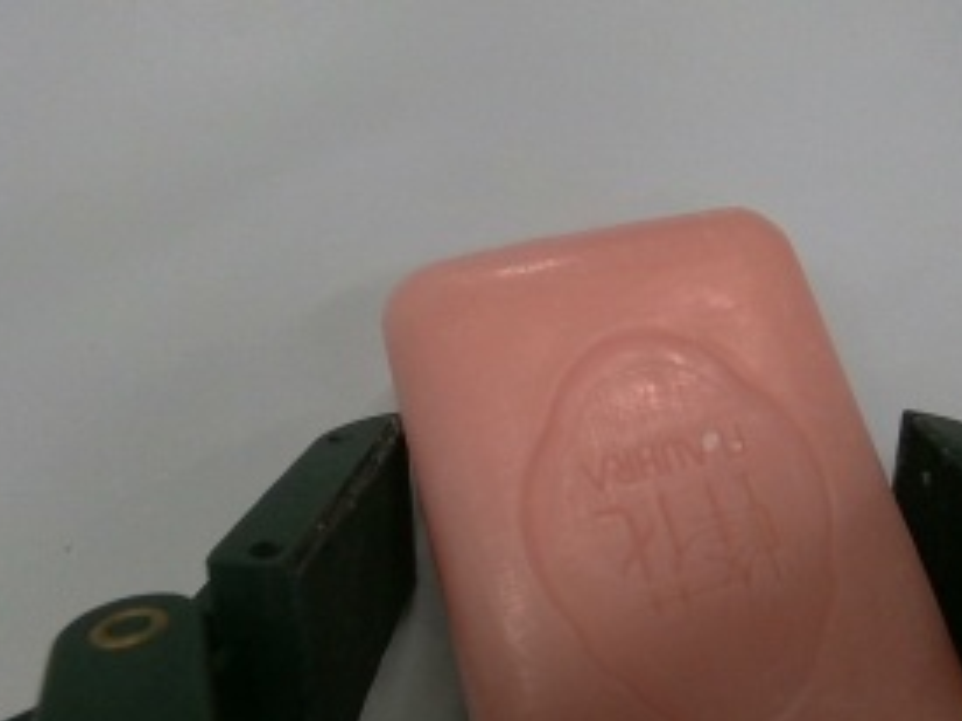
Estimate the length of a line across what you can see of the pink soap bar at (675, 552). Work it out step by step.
True span ~ 4.6 cm
Edges: (448, 604), (892, 504)
Span in the image = sqrt((892 - 448)**2 + (604 - 504)**2) = 455 px
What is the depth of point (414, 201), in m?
0.12
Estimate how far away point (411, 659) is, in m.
0.10
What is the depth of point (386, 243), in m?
0.12
